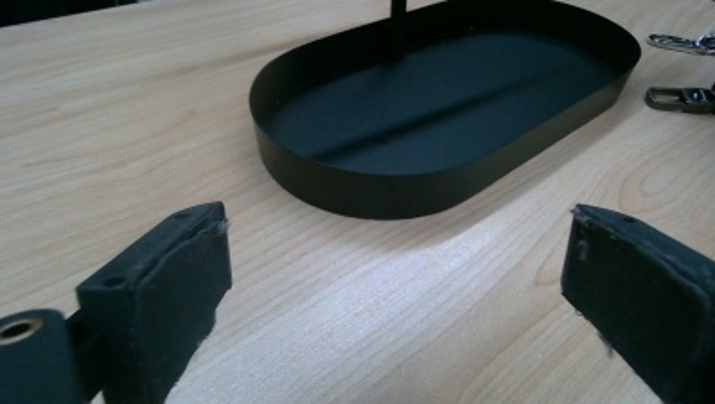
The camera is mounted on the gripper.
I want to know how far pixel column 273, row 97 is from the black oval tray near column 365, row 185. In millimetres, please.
~111 mm
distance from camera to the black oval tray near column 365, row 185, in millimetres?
~182 mm
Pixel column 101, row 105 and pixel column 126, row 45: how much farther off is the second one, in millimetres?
~68 mm
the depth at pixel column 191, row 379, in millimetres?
~143 mm
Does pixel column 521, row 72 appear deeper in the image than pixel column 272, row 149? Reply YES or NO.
YES
